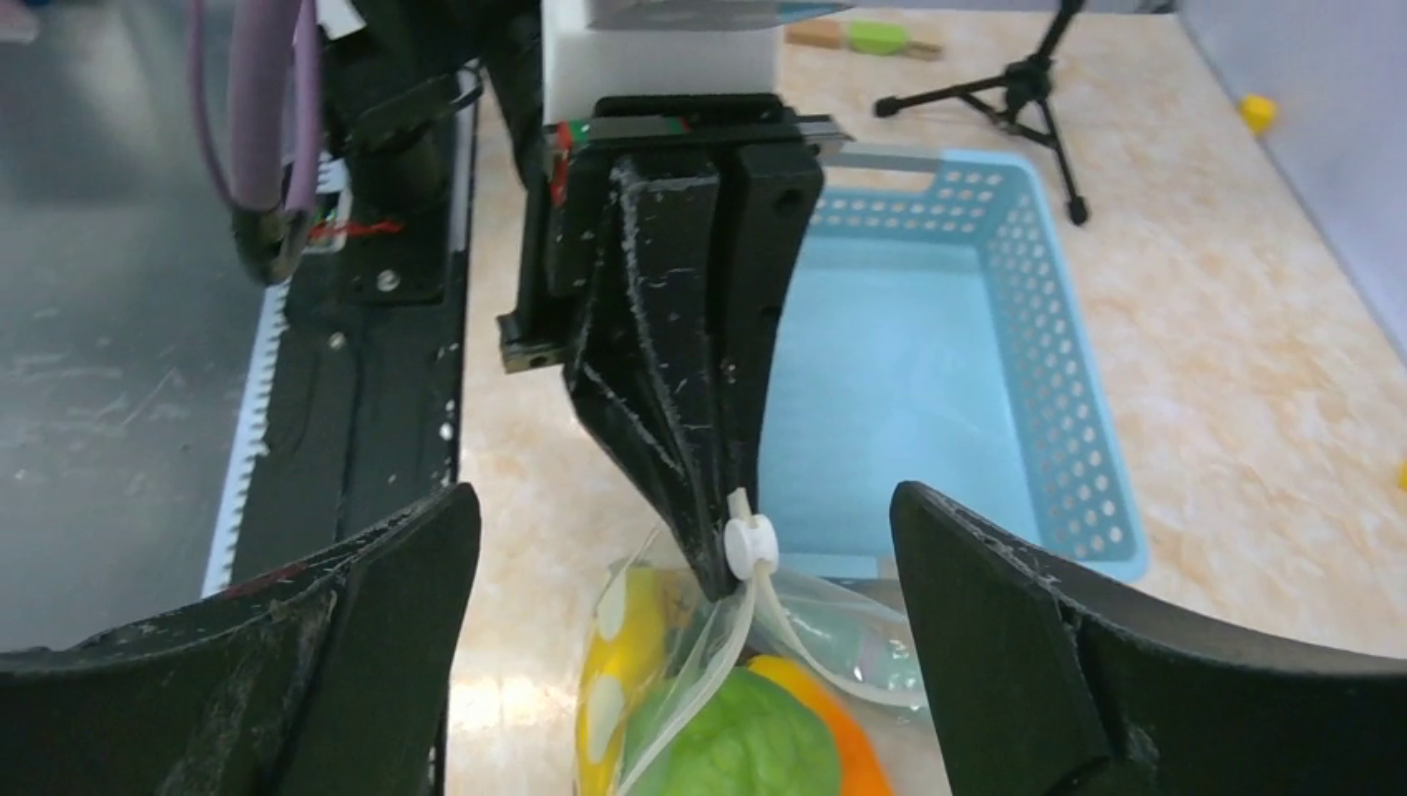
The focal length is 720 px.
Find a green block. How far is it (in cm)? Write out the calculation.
Position in the image: (876, 37)
Opposite edges: (848, 38), (908, 38)
Apparent size = 908 − 848 = 60 px
Physical size ≈ 5.7 cm
Distance from the camera = focal length × physical size / apparent size = 720 × 5.7 / 60 = 68.4 cm
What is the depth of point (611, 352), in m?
0.21
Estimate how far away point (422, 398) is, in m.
0.46
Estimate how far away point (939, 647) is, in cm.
11.9
